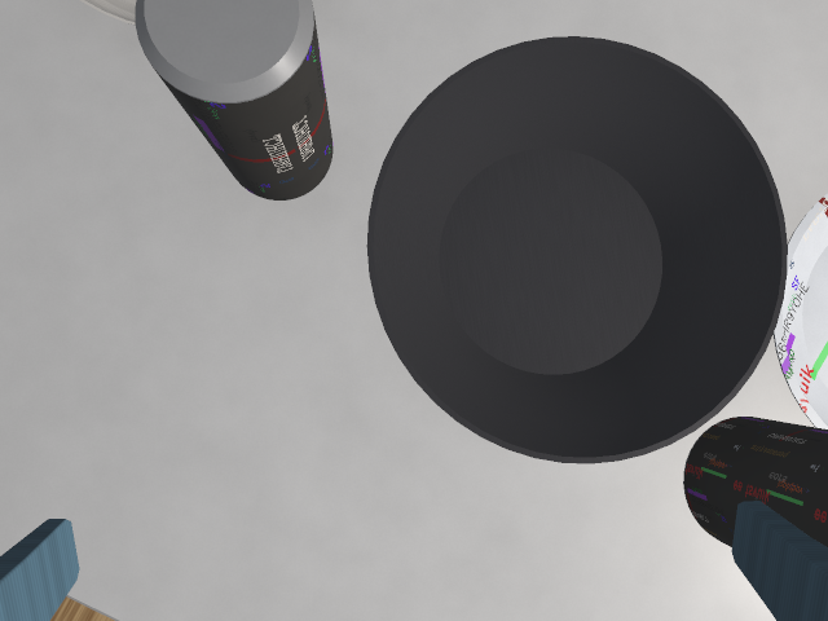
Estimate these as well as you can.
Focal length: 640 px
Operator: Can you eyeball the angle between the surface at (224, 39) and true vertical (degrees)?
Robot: 90
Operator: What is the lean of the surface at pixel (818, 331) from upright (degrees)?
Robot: 90
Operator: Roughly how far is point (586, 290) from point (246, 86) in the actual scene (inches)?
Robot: 7.9
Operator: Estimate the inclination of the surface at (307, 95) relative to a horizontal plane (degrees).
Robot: 90
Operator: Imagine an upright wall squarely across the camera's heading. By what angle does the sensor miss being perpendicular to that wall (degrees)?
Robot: 6
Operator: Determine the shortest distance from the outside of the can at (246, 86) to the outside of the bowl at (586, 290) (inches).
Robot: 1.1
